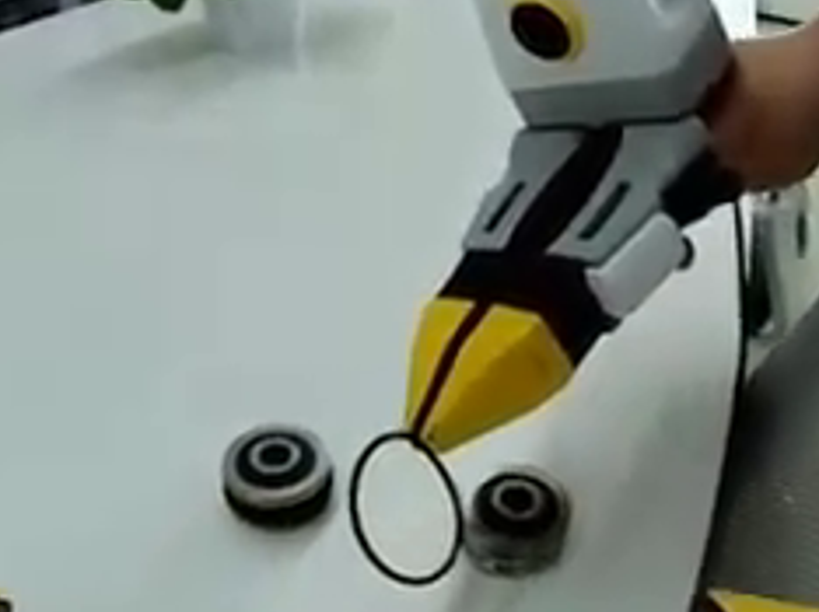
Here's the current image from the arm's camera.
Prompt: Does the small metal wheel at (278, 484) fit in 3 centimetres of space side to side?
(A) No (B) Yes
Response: (A) No

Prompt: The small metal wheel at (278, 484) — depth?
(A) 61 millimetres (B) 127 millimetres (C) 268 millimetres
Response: (C) 268 millimetres

